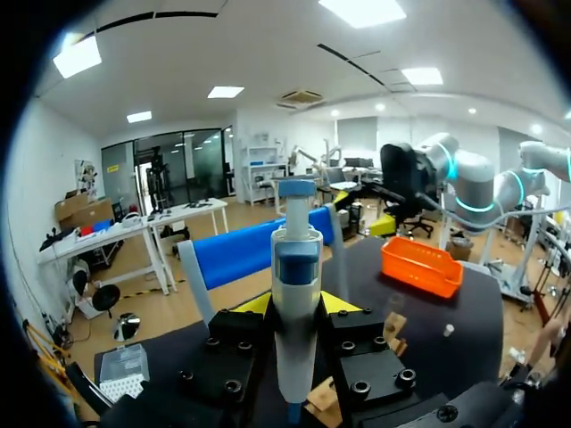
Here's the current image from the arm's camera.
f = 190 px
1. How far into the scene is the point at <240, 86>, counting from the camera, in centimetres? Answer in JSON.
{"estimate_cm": 271}
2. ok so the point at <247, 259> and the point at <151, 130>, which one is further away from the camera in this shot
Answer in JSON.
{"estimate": "point at <151, 130>"}
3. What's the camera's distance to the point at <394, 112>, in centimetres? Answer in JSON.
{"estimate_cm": 396}
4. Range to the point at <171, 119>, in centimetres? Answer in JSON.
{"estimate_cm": 371}
